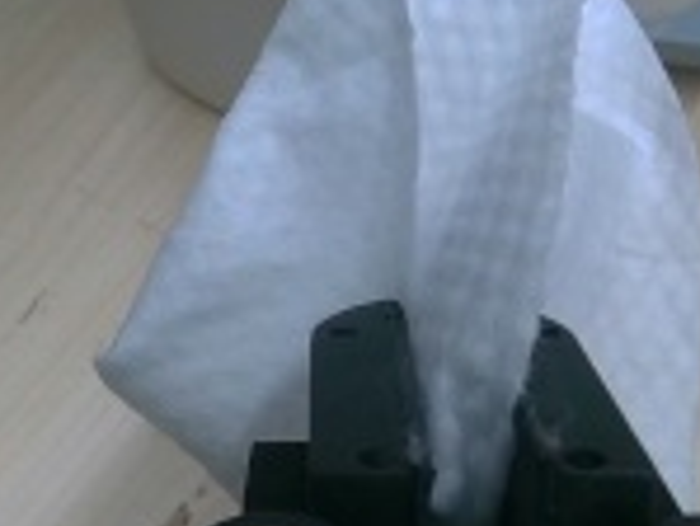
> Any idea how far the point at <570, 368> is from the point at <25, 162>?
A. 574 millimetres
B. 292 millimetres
B.
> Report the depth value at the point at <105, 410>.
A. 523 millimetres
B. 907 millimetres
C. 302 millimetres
C.
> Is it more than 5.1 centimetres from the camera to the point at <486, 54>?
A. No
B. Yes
B.
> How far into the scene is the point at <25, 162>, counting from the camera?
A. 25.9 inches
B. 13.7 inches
B.
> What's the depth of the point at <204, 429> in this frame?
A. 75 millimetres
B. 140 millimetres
B.
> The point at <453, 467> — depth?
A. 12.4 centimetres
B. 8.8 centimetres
B.
